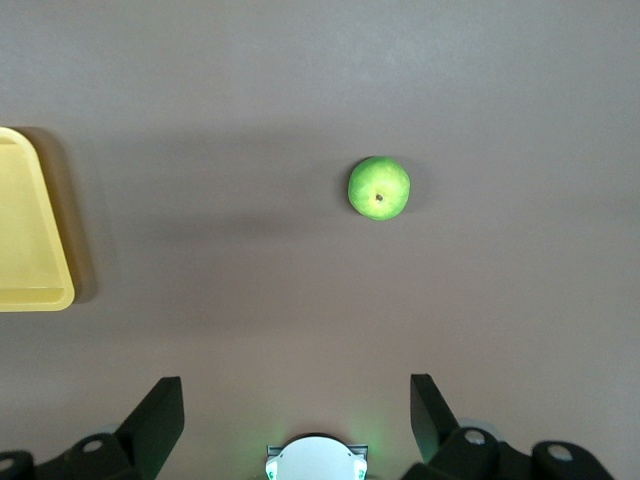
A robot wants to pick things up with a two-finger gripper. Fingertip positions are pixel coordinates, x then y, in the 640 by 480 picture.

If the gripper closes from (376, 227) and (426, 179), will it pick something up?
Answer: No

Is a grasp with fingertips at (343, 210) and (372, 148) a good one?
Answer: No

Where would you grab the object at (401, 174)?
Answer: [[347, 204], [408, 168]]

